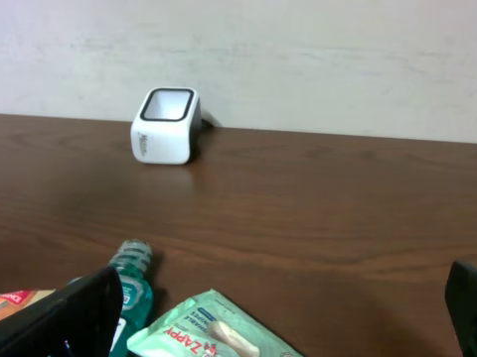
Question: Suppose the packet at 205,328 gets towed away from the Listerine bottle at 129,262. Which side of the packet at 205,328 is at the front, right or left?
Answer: Right

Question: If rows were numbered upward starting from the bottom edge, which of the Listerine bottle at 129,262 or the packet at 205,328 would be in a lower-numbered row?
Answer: The packet

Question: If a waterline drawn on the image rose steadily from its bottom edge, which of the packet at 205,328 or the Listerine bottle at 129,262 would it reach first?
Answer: The packet

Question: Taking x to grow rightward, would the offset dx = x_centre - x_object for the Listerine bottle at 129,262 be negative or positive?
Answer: Positive

